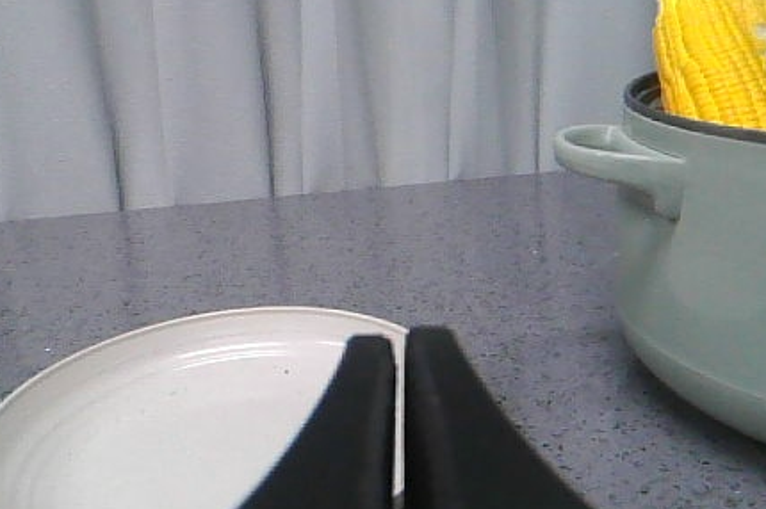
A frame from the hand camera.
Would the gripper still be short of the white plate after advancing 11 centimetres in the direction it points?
Yep
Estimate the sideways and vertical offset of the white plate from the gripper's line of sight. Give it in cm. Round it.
For the TCP to aim directly at the white plate, the required in-plane correction is 11 centimetres to the left and 18 centimetres down.
